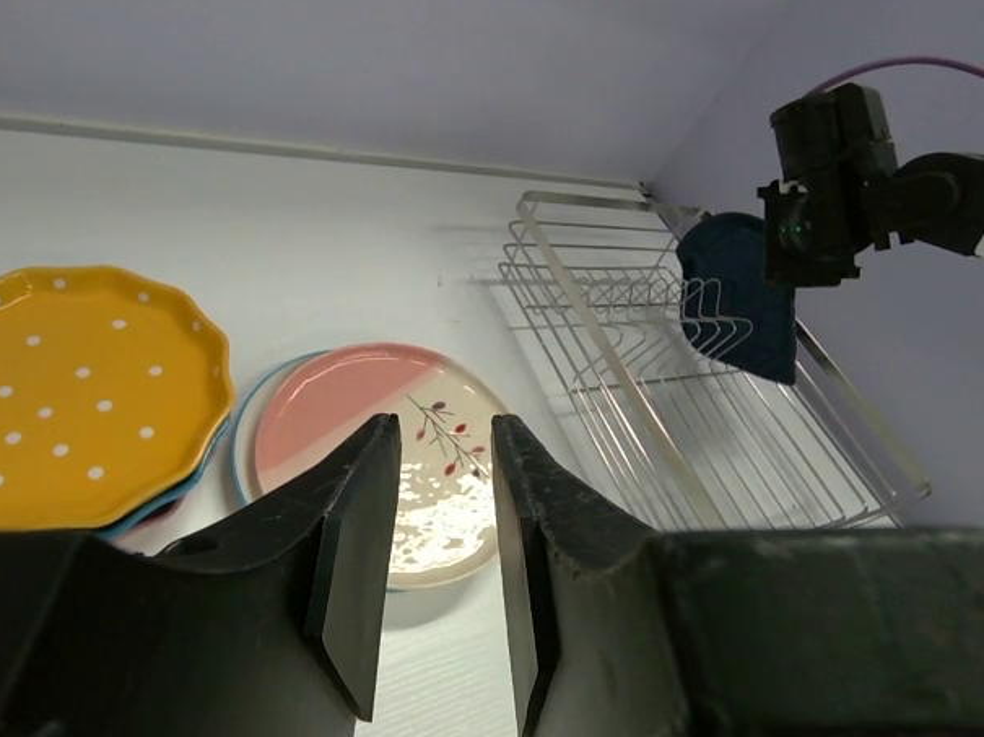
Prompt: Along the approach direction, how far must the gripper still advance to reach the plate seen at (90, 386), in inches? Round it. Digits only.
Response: 6

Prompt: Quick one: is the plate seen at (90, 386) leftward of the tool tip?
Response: yes

